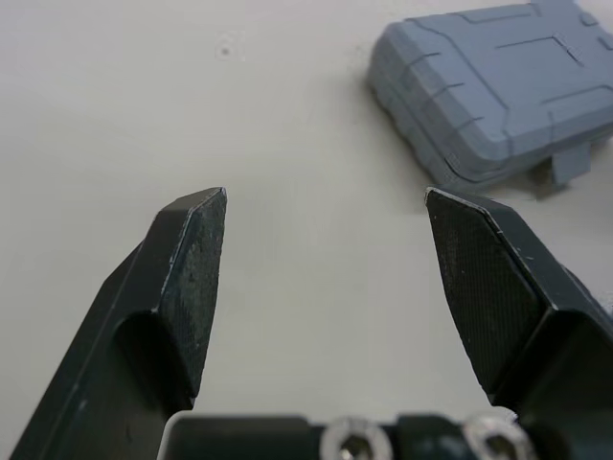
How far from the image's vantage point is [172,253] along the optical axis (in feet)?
0.201

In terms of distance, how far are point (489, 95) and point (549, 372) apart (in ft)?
0.610

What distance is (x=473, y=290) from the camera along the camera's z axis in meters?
0.072

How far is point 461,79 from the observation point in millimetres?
207

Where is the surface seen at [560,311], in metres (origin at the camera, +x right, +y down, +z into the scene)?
(0.037, 0.012, 0.054)

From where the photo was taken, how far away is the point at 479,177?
20.3 cm

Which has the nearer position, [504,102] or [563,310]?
[563,310]

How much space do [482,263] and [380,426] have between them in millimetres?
34

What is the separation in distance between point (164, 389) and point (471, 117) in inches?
7.53

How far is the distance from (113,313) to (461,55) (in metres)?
0.231

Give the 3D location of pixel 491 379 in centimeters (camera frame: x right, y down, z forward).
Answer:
(3.3, 2.7, 6.6)

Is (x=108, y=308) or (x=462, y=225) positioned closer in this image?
(x=108, y=308)

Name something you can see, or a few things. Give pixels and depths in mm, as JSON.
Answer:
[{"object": "case", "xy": [488, 90], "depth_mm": 207}]

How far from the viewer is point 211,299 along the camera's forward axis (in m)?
0.078

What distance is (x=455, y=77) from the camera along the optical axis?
0.207 m

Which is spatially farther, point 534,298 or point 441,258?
point 441,258

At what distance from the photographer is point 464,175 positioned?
207 millimetres

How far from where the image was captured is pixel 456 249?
0.080m
